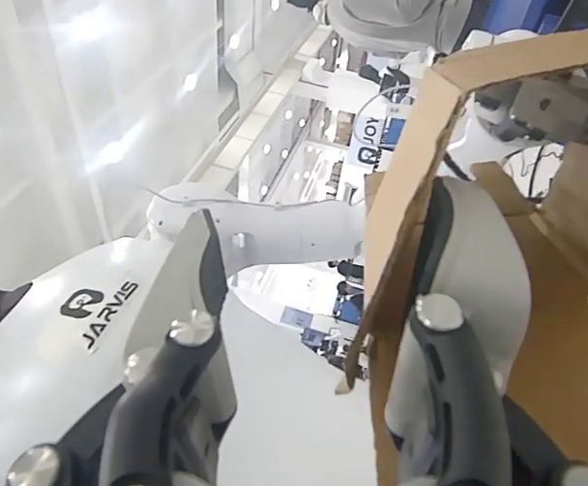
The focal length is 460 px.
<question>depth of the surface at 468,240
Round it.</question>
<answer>10cm</answer>
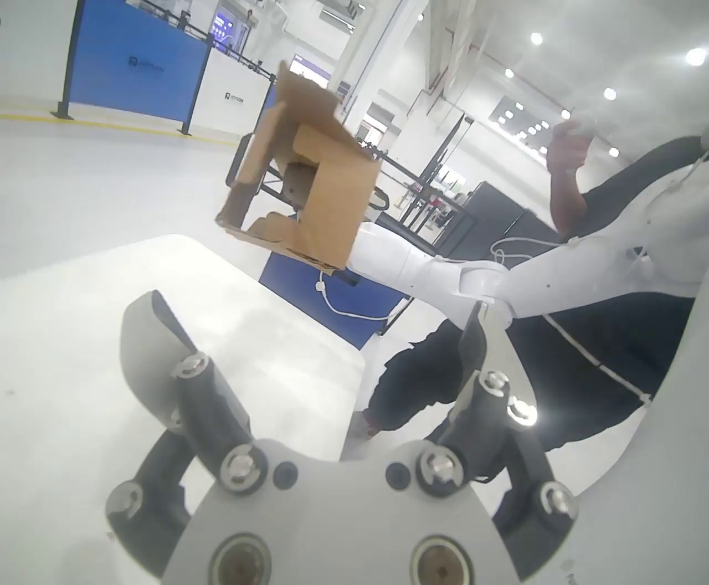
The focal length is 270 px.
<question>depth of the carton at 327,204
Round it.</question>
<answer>17cm</answer>
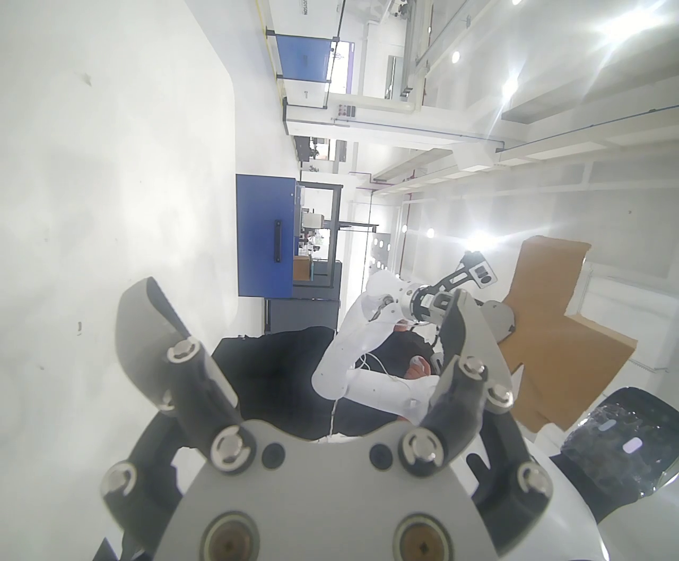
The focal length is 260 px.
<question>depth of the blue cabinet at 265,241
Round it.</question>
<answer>82cm</answer>
